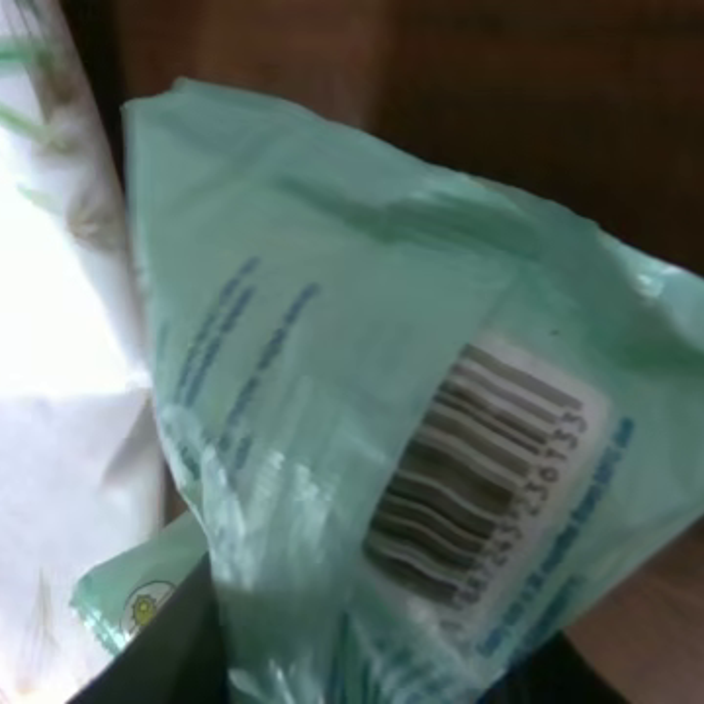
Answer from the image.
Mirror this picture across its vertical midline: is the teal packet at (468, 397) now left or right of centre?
Left.
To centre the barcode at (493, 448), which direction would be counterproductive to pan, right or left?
Left.
